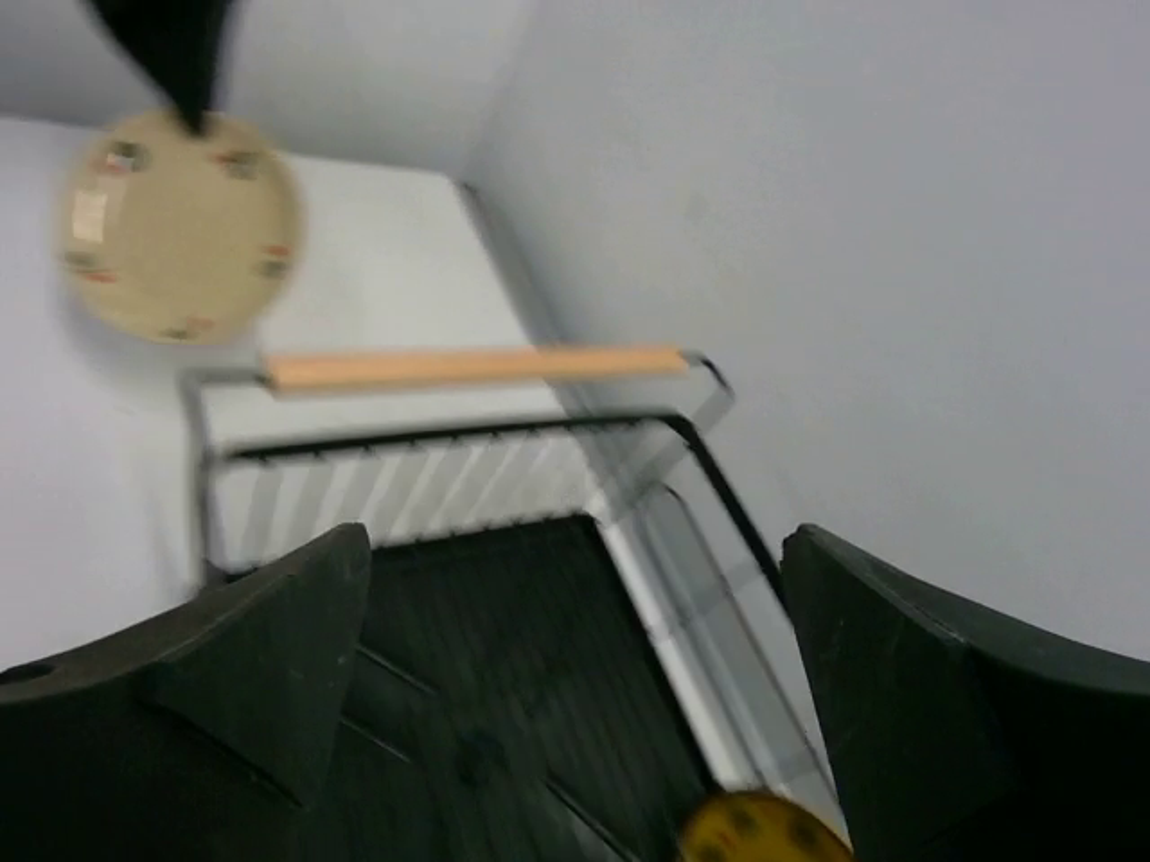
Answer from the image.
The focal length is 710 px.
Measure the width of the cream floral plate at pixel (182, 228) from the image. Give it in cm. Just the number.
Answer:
14.1
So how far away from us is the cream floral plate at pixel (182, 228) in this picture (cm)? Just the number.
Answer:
44.7
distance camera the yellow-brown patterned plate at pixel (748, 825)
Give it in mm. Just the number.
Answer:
420
